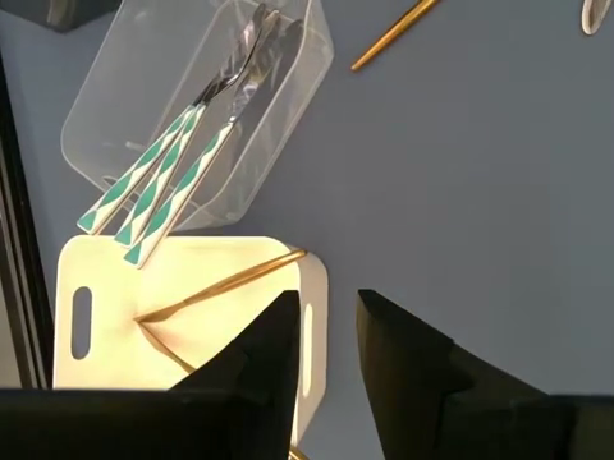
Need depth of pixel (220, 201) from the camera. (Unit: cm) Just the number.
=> 29.1
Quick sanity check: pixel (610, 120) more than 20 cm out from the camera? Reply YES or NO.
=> YES
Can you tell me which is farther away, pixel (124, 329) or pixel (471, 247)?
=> pixel (124, 329)
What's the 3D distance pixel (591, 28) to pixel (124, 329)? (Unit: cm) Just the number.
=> 40.6
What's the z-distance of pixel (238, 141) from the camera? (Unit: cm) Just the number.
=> 32.6
